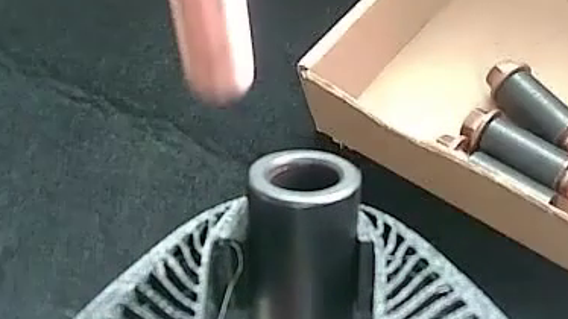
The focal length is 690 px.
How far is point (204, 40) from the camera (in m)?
0.090
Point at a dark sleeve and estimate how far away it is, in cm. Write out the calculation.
Location: (304, 269)
Endpoints: (244, 262), (357, 266)
Apparent size = √((357 − 244)² + (266 − 262)²) = 113 px
Actual size ≈ 2.0 cm
Distance from the camera = focal length × actual size / apparent size = 690 × 2.0 / 113 = 12.2 cm
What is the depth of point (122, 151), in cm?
32.9
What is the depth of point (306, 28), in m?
0.362
